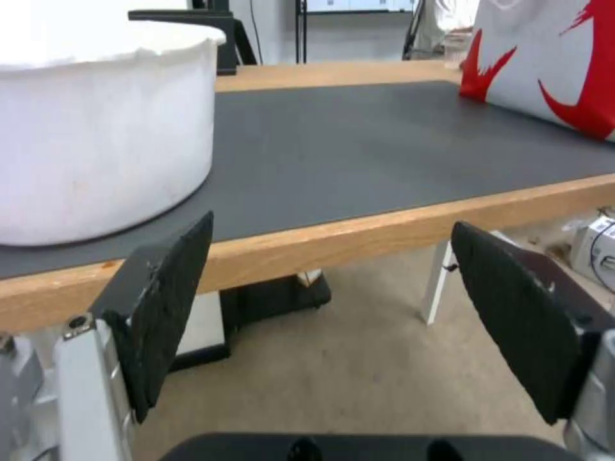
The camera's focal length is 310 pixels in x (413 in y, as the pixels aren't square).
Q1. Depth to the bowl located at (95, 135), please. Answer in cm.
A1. 18.4 centimeters

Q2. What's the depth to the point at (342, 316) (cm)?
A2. 128.6 centimeters

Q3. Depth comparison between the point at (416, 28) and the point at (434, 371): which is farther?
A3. the point at (416, 28)

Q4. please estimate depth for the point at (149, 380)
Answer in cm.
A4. 8.7 centimeters

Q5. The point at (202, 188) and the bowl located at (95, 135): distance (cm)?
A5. 10.1 centimeters

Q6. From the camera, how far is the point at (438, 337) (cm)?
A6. 121.1 centimeters

